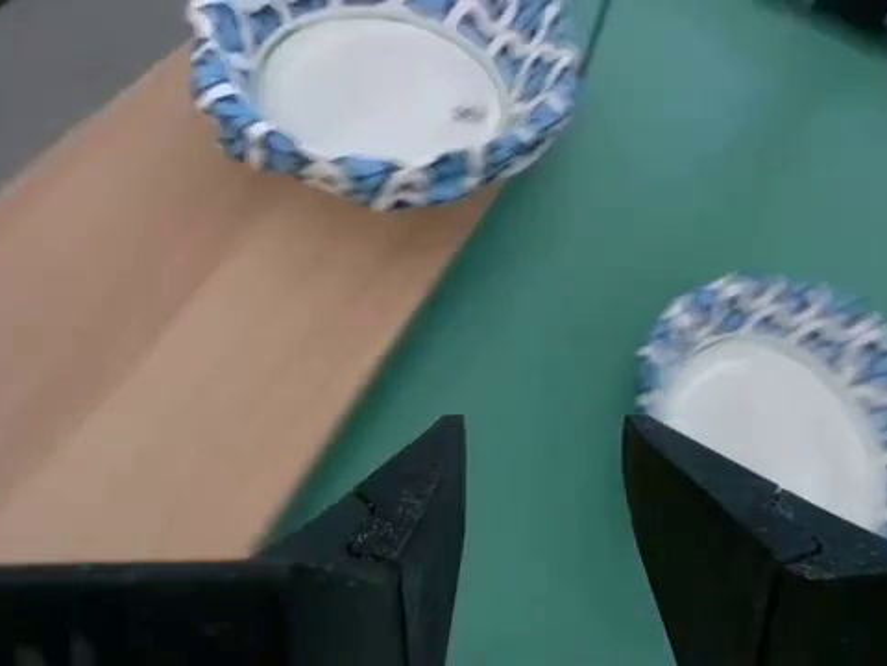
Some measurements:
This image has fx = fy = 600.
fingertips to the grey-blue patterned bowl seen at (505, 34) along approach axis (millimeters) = 265
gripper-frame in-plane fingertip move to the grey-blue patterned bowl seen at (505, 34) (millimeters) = left by 3, up by 101
